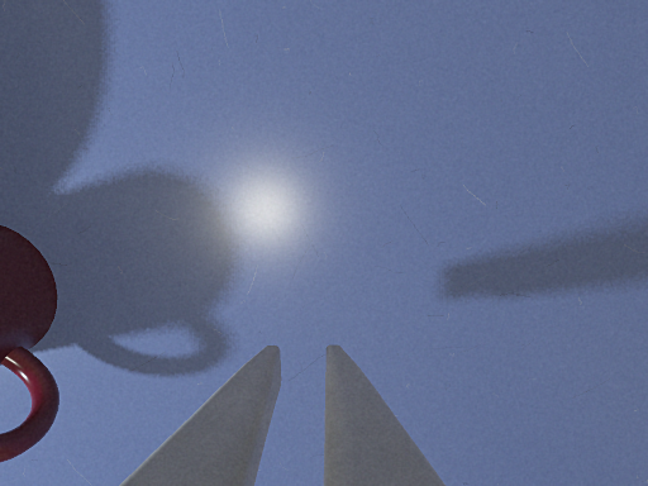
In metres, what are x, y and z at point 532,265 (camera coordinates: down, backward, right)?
(0.011, -0.190, 0.103)

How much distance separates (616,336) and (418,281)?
0.351 ft

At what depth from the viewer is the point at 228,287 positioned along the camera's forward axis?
189 millimetres

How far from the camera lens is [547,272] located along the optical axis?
0.624ft

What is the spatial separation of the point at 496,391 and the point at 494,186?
0.347ft

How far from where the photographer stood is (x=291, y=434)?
201 millimetres

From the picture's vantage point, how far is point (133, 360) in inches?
7.62

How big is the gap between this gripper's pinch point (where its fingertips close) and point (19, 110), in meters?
0.17

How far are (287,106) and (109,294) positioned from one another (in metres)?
0.13

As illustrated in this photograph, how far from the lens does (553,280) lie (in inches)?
7.52

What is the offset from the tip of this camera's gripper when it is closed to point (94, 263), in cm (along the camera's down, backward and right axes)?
(-3.2, -5.4, -10.5)

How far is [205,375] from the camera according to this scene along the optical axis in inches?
7.69

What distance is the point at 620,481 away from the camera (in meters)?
0.21

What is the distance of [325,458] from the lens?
81 millimetres

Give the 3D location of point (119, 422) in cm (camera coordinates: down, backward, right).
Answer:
(9.3, -19.8, -10.6)

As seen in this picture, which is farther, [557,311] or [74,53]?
[557,311]

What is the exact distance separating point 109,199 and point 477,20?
0.620ft

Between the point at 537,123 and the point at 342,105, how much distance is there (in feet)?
0.30

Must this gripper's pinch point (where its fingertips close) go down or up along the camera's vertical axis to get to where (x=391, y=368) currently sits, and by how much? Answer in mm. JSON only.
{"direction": "down", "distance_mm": 22}

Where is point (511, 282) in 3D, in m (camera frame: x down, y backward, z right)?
(0.020, -0.191, 0.094)

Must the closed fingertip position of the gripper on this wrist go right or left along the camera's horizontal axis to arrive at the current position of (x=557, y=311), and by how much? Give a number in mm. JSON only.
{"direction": "right", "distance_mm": 125}

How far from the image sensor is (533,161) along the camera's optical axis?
18.2 centimetres

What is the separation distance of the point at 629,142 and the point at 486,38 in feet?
0.28
